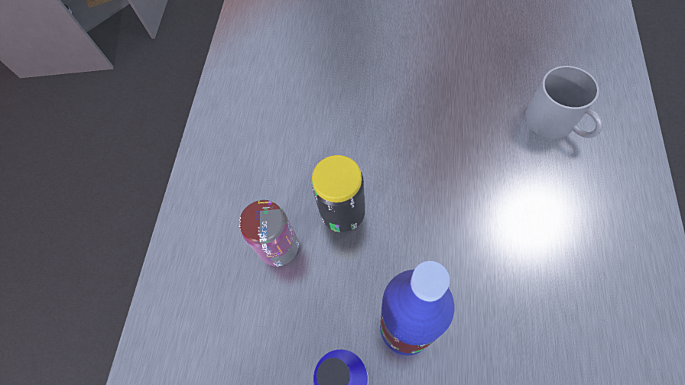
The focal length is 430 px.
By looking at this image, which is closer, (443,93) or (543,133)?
(543,133)

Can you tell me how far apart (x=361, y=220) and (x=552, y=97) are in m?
0.410

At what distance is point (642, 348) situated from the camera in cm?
59.2

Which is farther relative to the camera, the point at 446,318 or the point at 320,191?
the point at 320,191

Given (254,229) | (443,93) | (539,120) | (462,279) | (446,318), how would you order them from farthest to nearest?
(443,93) > (539,120) > (462,279) > (254,229) > (446,318)

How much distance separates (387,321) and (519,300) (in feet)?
0.916

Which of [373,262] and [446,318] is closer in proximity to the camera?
[446,318]

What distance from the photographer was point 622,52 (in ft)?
2.638

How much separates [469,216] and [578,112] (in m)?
0.233

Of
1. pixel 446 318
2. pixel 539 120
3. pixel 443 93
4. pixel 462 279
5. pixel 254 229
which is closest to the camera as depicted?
pixel 446 318

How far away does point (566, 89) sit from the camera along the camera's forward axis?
73.5 centimetres

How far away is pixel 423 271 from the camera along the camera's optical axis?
354 millimetres

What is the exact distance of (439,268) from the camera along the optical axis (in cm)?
35.4

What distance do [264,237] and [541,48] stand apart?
0.640m

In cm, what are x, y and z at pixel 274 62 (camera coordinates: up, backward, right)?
(25.8, -85.1, -13.4)

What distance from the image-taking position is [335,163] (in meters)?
0.595

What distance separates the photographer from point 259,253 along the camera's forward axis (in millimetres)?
615

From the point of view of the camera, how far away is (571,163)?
71.6cm

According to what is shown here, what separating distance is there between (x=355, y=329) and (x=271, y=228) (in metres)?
0.198

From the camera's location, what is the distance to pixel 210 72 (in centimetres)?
85.0

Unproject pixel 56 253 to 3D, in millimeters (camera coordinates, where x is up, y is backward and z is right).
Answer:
(-227, -1583, -1053)

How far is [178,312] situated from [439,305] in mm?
429

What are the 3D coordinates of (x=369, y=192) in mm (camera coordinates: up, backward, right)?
(-1, -718, 45)
